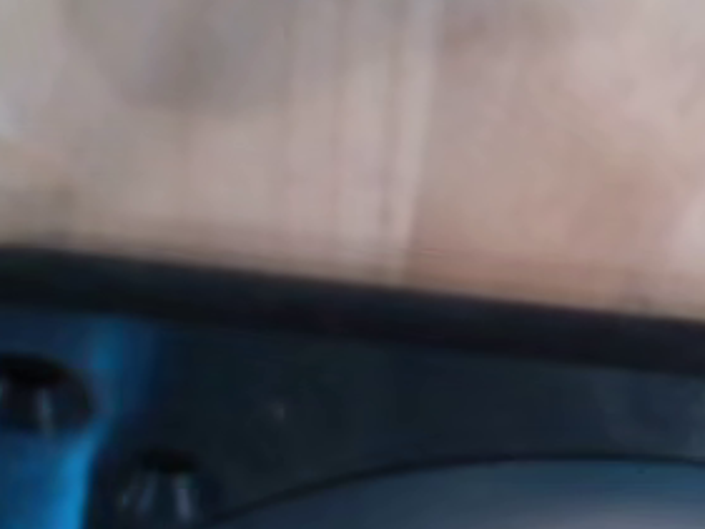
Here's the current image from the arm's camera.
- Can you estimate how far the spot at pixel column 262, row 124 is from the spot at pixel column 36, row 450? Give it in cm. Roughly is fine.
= 4
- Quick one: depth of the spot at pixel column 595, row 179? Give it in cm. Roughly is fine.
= 12
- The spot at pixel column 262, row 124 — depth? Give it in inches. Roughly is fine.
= 5
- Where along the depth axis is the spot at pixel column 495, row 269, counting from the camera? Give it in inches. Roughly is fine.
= 5
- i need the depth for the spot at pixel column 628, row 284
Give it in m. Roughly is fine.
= 0.13
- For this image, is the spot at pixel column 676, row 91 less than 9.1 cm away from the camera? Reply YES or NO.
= NO
